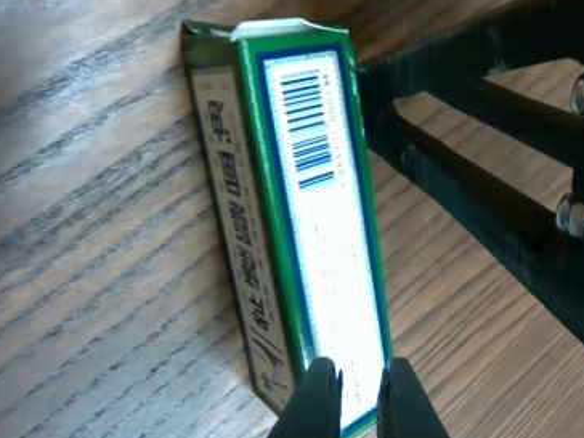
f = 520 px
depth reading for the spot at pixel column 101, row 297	12 cm.
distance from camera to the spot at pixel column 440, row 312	18 cm.
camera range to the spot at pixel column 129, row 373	13 cm.
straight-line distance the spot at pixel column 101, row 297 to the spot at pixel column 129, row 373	2 cm.
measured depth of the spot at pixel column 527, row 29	8 cm.
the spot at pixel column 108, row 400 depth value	13 cm.
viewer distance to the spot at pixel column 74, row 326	12 cm.
